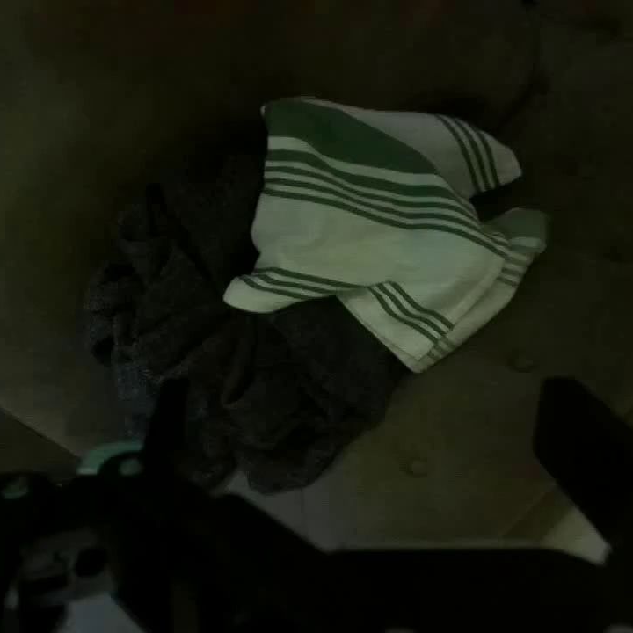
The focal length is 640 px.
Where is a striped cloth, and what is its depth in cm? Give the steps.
Pixel: (376, 221)
Opposite edges: (257, 209), (529, 264)
Size in the image = √((529 − 257)² + (264 − 209)²) = 278 px
True size ≈ 30.1 cm
Depth = focal length × true size ÷ size in the image = 640 × 30.1 ÷ 278 = 69.3 cm
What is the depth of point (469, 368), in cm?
71.8
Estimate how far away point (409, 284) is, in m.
0.67
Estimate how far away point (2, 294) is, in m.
0.71
